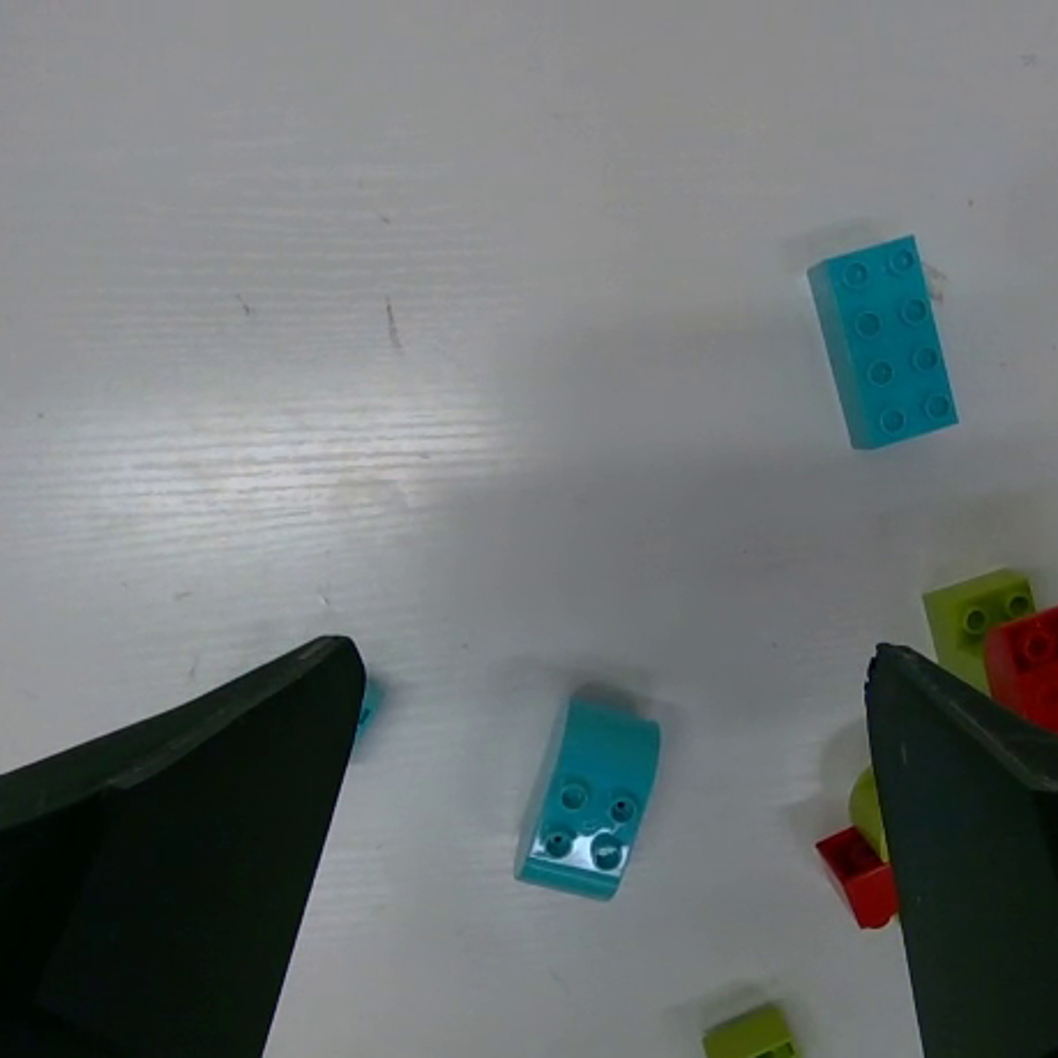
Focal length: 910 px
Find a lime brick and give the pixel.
(978,611)

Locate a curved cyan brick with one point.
(595,796)

